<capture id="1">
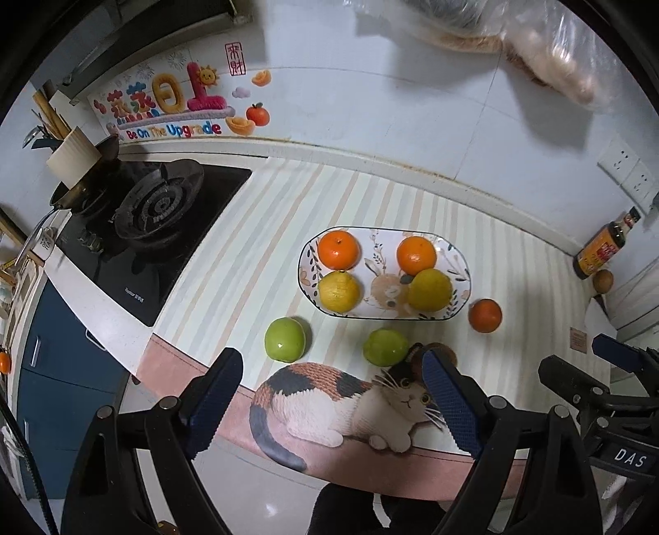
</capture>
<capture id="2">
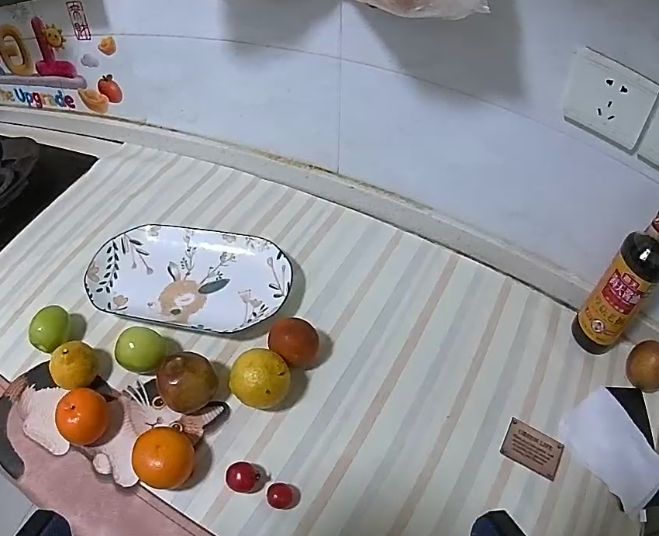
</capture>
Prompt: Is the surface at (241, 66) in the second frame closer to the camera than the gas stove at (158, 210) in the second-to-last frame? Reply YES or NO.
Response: NO.

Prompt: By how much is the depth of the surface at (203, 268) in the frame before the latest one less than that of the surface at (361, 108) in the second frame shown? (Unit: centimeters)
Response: 18.5 centimetres.

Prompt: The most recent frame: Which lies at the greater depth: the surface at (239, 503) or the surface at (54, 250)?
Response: The surface at (54, 250).

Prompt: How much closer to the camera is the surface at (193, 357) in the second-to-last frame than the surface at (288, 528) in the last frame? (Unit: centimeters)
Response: 6.9 centimetres.

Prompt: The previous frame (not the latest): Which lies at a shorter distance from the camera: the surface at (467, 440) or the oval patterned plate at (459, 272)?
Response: The surface at (467, 440).

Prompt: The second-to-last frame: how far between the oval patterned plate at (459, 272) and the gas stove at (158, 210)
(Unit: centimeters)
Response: 62.6 centimetres.

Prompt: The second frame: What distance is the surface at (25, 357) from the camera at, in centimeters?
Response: 52.1 centimetres.

